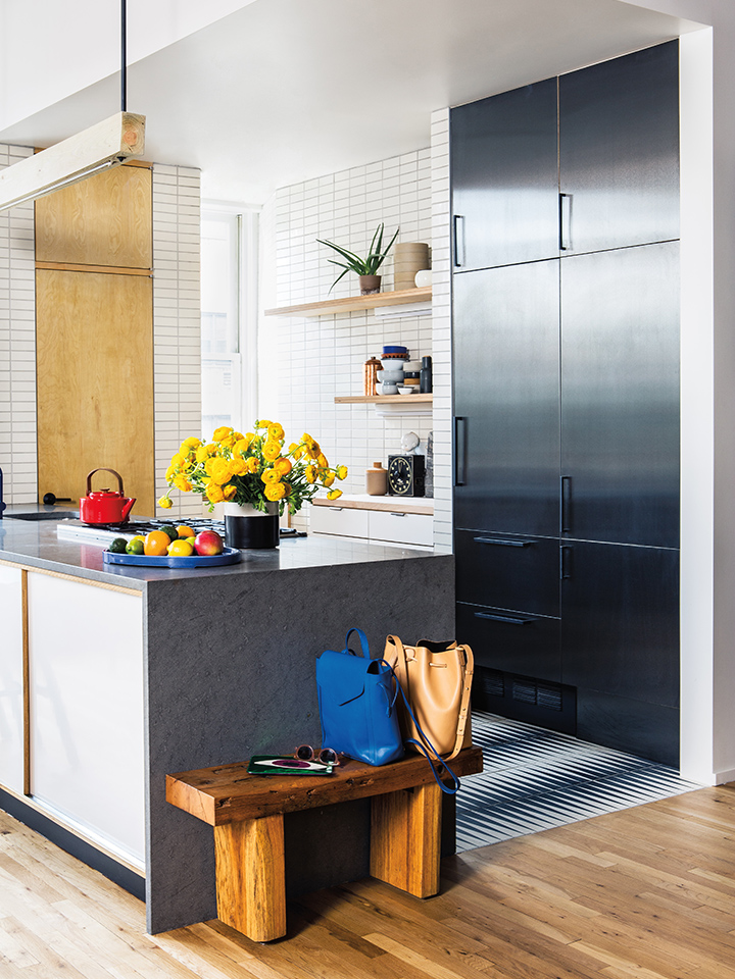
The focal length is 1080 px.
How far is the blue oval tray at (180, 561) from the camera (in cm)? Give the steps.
Opposite edges: (102, 560), (241, 557)
Real size ≈ 38.2 cm
Apparent size = sqrt((241 - 102)^2 + (560 - 557)^2) = 139 px
Distance = focal length * real size / apparent size = 1080 * 38.2 / 139 = 296.8 cm
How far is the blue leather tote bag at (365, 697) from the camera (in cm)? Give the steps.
Opposite edges: (353, 628), (369, 764)
Real size ≈ 35.6 cm
Apparent size = sqrt((369 - 353)^2 + (764 - 628)^2) = 137 px
Distance = focal length * real size / apparent size = 1080 * 35.6 / 137 = 280.6 cm
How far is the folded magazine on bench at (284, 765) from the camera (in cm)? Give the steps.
Opposite edges: (248, 764), (332, 765)
Real size ≈ 21.4 cm
Apparent size = sqrt((332 - 248)^2 + (765 - 764)^2) = 84 px
Distance = focal length * real size / apparent size = 1080 * 21.4 / 84 = 275.1 cm
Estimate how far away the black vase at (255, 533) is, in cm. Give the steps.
Opposite edges: (225, 533), (278, 531)
Real size ≈ 16.9 cm
Apparent size = sqrt((278 - 225)^2 + (533 - 531)^2) = 53 px
Distance = focal length * real size / apparent size = 1080 * 16.9 / 53 = 344.4 cm
